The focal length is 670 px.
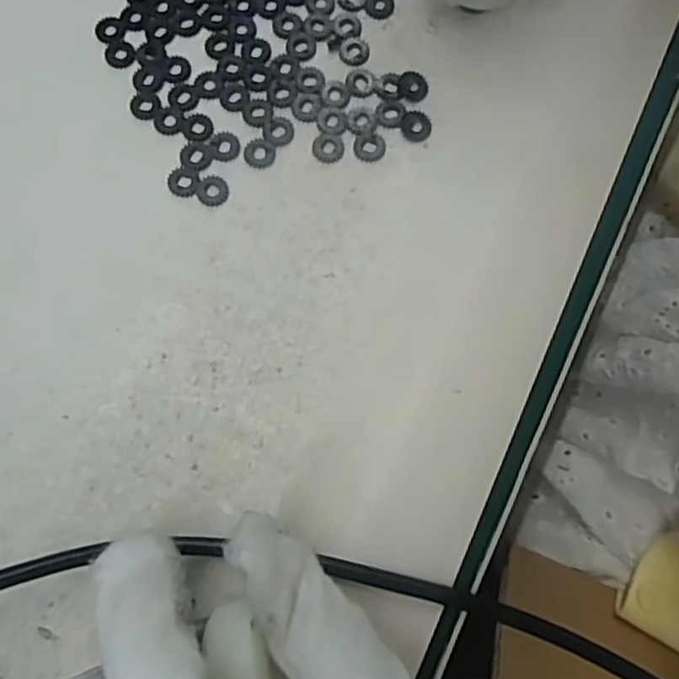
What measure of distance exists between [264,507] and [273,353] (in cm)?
4.6

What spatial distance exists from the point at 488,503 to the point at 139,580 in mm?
100

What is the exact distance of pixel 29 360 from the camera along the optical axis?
20.3 cm

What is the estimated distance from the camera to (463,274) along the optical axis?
0.711ft

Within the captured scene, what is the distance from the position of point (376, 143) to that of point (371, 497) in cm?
11.5

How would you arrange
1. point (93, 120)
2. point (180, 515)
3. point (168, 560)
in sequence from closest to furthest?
point (168, 560)
point (180, 515)
point (93, 120)

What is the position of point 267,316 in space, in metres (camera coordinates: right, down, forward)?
(-0.023, -0.007, 0.210)

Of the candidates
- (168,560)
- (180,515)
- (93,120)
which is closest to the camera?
(168,560)

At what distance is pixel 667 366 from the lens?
0.917 feet

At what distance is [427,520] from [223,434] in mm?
64

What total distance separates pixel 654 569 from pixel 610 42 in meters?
0.228

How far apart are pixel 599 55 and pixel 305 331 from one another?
0.143m

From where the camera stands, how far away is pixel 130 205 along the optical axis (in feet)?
0.700

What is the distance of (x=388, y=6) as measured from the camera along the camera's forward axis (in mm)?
235

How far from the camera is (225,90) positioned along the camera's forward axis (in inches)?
8.89

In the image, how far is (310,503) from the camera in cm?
19.7

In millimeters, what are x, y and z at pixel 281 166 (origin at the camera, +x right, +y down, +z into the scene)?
(-20, -59, 222)

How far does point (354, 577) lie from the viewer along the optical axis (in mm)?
190

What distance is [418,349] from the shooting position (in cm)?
21.1

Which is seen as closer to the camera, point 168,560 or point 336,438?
point 168,560

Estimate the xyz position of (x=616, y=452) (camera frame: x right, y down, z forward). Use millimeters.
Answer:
(131, 53, 330)

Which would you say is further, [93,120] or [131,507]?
[93,120]
